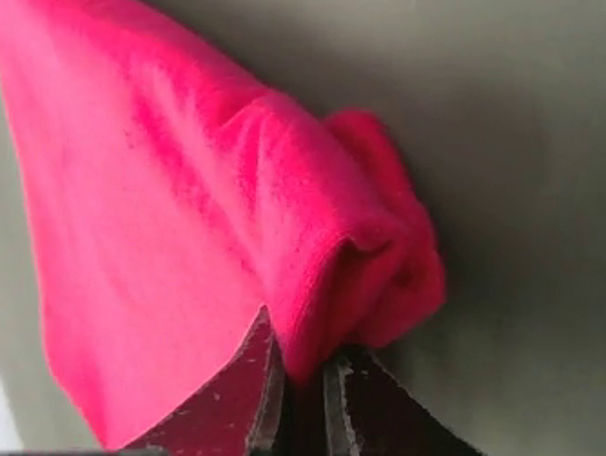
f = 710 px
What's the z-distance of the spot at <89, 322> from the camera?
265 mm
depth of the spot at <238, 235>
144 mm
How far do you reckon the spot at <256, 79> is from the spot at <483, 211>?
68 mm
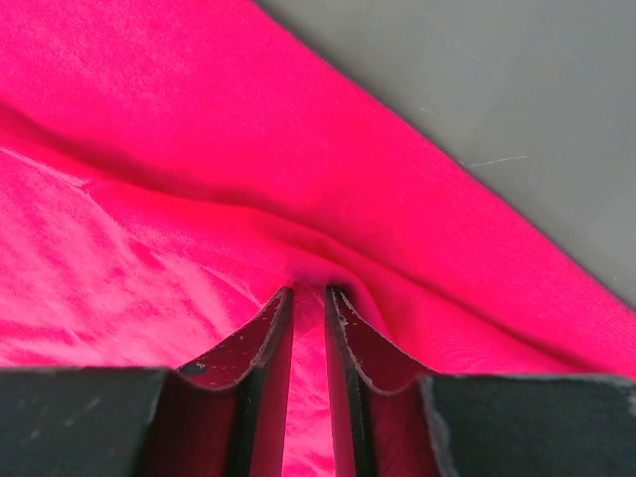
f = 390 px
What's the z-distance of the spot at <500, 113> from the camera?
123 mm
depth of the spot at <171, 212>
143 mm
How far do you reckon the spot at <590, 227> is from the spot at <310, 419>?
151 mm
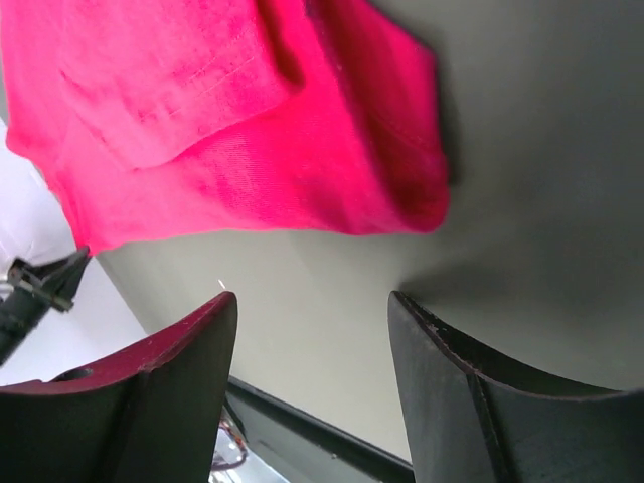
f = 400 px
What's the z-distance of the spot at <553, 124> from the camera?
83 mm
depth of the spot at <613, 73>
72 mm
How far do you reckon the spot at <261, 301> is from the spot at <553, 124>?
203 mm
